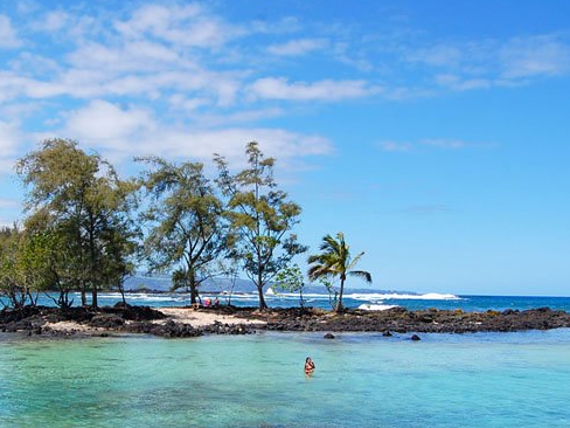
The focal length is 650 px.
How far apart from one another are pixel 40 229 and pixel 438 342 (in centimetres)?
2658

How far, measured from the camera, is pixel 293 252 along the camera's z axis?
53609 millimetres

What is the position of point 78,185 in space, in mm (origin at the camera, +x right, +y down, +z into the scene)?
(-13996, -1957, 43081)

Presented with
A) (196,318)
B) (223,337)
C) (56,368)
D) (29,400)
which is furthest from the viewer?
(196,318)

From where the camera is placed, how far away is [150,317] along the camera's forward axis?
1728 inches

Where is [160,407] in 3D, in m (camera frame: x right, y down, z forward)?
(-3.18, 4.96, 16.26)

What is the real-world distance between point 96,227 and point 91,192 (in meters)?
2.88

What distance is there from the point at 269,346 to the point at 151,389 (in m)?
14.2

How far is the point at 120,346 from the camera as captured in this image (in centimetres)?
3070

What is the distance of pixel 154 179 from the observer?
164 feet

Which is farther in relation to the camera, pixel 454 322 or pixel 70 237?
pixel 454 322

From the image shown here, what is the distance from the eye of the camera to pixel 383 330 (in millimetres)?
44566

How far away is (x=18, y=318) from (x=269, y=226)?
2090 cm

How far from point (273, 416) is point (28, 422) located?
5.75 m

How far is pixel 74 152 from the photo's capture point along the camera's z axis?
144 ft

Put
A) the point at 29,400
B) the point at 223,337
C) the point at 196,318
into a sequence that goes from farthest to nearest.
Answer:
the point at 196,318 → the point at 223,337 → the point at 29,400

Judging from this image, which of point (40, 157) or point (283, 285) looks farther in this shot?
point (283, 285)

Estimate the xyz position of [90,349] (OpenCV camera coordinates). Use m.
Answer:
(-9.01, 6.27, 29.20)

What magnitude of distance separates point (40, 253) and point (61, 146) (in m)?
8.16

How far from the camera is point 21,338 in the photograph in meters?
33.4

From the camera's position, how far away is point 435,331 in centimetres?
4664

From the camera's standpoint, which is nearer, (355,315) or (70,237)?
(70,237)

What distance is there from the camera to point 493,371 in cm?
2644
